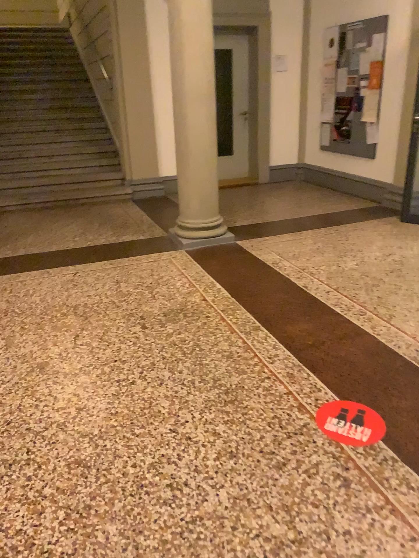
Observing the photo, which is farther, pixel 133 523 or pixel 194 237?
pixel 194 237

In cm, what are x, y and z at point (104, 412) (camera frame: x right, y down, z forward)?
(-48, 65, 215)

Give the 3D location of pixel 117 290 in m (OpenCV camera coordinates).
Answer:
(-0.68, 0.13, 3.46)

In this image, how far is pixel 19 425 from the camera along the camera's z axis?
2.09m

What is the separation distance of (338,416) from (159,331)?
1.21 meters

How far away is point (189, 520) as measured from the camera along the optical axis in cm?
161

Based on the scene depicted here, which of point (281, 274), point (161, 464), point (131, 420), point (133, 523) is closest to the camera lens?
point (133, 523)

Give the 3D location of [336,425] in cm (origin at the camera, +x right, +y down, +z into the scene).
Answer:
(56, 67, 203)

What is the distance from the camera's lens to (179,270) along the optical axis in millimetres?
3797

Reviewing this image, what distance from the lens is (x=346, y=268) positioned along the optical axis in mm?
3721

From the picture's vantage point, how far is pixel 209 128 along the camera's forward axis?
163 inches

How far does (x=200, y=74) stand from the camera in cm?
394

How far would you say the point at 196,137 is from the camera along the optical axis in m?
4.11

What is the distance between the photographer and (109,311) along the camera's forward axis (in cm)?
312

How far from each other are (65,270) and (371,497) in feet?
9.71

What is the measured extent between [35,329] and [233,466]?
5.46 feet

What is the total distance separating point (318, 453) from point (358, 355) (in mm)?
807

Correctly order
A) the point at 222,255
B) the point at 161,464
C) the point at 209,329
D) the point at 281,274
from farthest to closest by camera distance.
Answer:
the point at 222,255 > the point at 281,274 > the point at 209,329 > the point at 161,464

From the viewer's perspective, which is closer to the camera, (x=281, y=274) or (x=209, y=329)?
(x=209, y=329)

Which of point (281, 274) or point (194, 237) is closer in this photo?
point (281, 274)

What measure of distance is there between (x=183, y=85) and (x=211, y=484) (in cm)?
331

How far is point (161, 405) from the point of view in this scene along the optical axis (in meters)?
2.19

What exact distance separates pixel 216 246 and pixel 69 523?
300 cm
